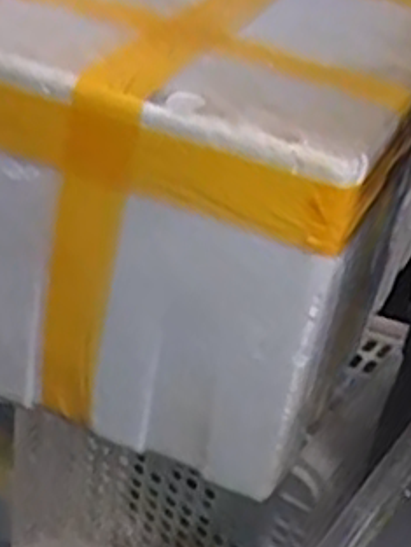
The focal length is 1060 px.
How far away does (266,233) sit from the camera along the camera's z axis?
2.740 feet

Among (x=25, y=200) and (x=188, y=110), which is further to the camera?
(x=25, y=200)

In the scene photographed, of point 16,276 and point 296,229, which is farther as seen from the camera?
point 16,276

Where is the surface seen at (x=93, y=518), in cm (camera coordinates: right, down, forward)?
(-14.0, 30.5, 129.4)

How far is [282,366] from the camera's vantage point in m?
0.89

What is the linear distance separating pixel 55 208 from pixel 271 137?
0.21 m

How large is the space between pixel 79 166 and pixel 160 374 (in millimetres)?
201

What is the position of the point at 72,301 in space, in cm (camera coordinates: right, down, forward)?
(-11.9, 2.5, 94.9)

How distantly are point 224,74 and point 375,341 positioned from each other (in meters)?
0.49

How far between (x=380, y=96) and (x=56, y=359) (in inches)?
14.69

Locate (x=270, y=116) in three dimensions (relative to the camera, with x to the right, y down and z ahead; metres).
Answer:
(0.050, -0.121, 0.838)

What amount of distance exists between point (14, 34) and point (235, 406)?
14.41 inches

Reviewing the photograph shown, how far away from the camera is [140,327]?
36.73 inches

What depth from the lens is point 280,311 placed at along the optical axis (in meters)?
0.87

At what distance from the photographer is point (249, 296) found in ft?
2.86

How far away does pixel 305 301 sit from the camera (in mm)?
853

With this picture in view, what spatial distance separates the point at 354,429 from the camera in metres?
1.17

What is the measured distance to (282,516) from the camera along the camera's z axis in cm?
109.9

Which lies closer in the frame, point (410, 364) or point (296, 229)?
point (296, 229)

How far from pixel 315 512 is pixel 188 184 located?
0.41 metres

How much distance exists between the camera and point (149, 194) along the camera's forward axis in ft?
2.82
